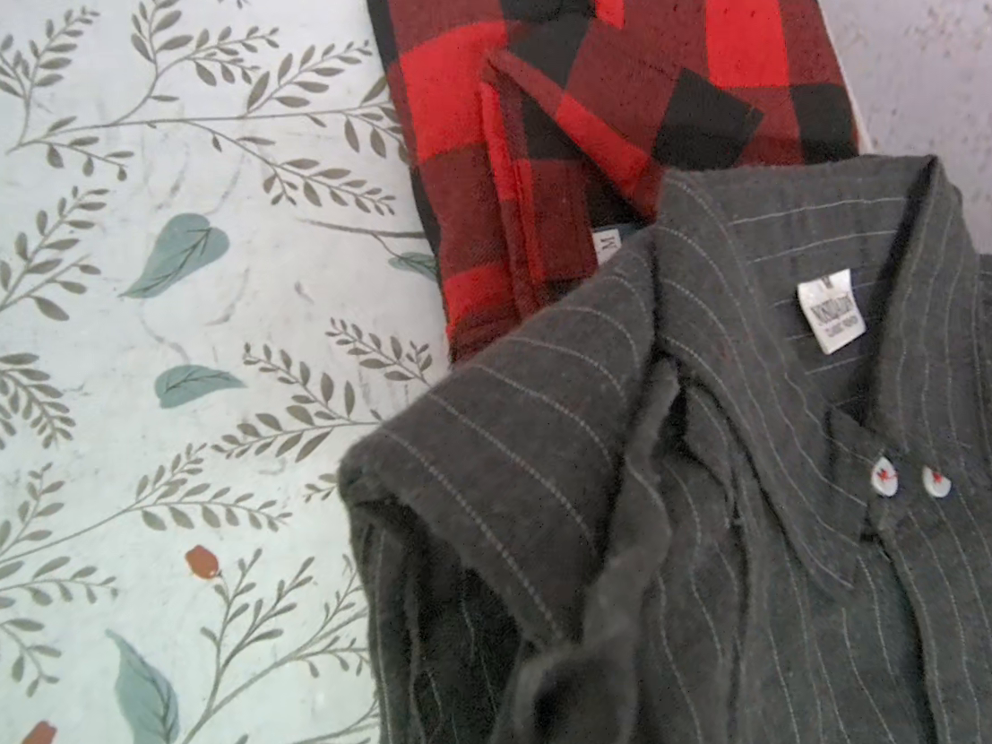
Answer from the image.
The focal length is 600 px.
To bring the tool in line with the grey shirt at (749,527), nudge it right.
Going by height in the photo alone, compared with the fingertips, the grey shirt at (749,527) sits higher.
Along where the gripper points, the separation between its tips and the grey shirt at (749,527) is 4.3 cm.
